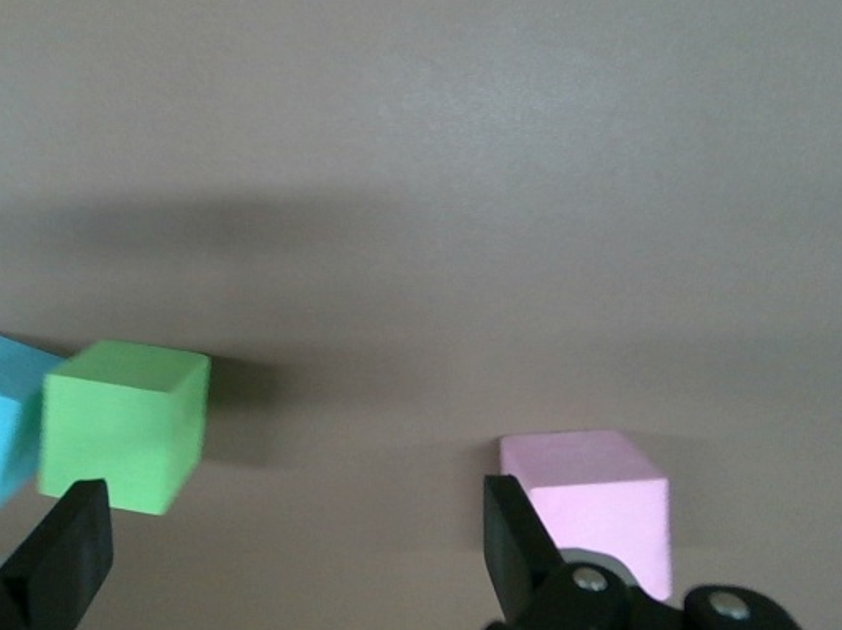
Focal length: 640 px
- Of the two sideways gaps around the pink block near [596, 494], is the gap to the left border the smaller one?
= no
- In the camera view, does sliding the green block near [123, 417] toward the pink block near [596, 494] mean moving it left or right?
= right
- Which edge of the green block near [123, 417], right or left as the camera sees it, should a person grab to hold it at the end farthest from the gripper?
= left
